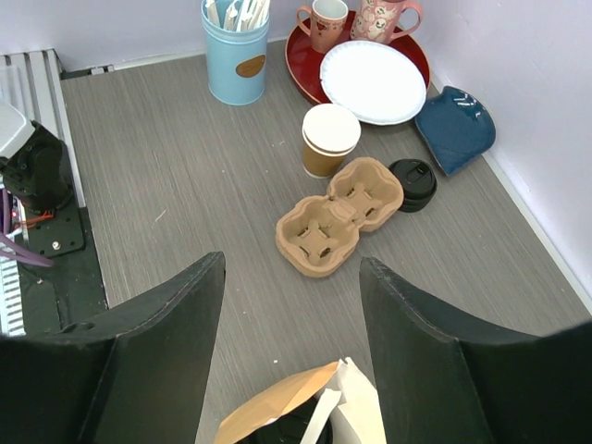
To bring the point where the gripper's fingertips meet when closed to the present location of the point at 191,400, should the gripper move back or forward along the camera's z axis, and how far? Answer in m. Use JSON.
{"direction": "back", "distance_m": 0.045}

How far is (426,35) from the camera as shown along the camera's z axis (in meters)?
0.797

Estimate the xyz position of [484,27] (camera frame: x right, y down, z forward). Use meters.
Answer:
(0.346, -0.360, 0.664)

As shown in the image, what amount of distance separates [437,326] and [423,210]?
589 mm

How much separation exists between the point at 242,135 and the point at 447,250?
406 millimetres

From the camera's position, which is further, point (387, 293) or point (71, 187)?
point (71, 187)

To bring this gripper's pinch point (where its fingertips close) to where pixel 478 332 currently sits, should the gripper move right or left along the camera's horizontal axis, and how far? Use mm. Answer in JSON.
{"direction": "right", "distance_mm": 39}

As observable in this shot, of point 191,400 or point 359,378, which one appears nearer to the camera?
point 191,400

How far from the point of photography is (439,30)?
2.491 feet

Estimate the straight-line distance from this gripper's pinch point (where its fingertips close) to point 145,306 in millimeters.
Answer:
70

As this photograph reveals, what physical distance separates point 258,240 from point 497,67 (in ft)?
1.782

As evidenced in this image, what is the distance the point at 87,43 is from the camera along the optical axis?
0.685m

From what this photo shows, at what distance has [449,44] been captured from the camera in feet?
2.459

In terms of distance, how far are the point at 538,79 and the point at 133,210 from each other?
2.291ft

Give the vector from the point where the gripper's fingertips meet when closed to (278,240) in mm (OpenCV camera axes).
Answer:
(-23, 8, 358)

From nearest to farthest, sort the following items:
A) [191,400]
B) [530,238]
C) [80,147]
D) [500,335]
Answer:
[500,335], [191,400], [80,147], [530,238]

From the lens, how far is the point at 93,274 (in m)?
0.513

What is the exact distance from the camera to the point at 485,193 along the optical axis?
667 mm

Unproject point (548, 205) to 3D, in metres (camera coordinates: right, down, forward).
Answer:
(0.456, -0.029, 0.650)

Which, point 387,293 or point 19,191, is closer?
point 387,293

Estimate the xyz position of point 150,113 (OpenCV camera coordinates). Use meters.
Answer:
(-0.261, -0.192, 0.640)

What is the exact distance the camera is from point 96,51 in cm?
70.5

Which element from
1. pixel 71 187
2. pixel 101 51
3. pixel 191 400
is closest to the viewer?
pixel 191 400

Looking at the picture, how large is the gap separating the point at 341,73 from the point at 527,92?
330mm

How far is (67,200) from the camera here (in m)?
0.535

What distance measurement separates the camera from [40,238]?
513mm

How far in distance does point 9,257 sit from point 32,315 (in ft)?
0.285
